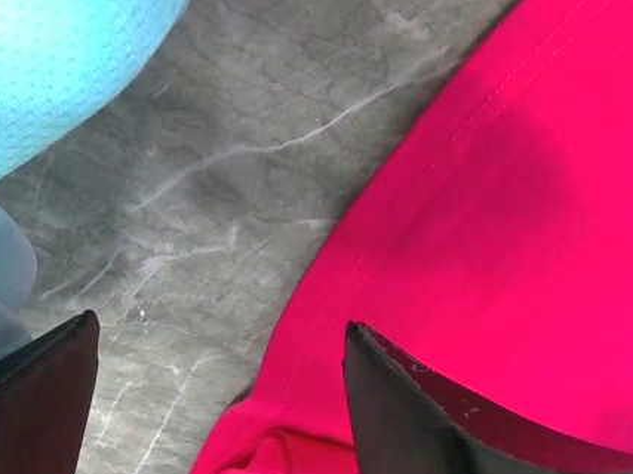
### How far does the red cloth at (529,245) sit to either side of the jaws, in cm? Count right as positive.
10.3

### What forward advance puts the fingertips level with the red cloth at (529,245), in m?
0.049

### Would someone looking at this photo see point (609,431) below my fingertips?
yes

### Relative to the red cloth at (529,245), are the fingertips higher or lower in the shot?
lower

